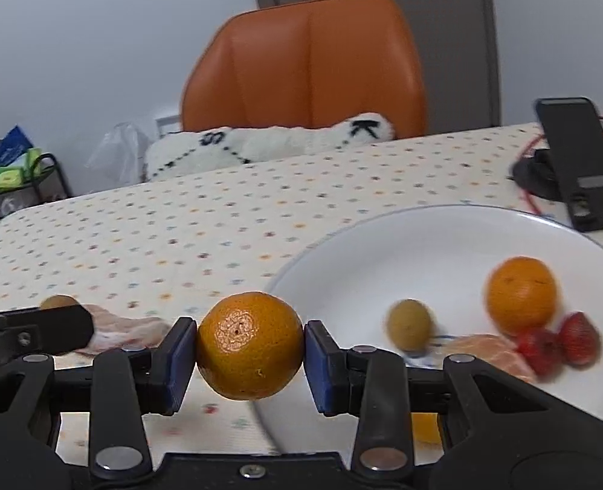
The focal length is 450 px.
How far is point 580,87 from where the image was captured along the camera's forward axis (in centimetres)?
104.0

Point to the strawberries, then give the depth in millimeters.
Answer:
[567, 343], 189 millimeters

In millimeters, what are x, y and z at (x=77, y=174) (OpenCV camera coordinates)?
(-997, -311, 1826)

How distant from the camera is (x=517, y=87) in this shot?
1458mm

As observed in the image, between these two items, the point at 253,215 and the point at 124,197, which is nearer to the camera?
the point at 253,215

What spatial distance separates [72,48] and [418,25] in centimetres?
137.0

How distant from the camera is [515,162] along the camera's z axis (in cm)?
39.9

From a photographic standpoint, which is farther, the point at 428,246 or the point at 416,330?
the point at 428,246

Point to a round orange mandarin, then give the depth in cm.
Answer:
(251,346), 12.3 cm

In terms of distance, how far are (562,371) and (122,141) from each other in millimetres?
1584

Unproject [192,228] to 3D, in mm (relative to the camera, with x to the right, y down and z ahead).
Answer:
(-100, -15, 409)

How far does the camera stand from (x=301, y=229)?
373mm

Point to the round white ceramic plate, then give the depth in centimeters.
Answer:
[361, 263], 27.6 centimeters

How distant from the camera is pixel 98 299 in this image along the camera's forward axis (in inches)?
13.03

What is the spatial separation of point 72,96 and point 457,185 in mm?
1754

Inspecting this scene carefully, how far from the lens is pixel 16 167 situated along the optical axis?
5.282 feet

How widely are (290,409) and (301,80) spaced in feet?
2.345

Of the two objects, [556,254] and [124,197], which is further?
[124,197]

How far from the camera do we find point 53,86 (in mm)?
1604

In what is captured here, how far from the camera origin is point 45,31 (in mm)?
1476
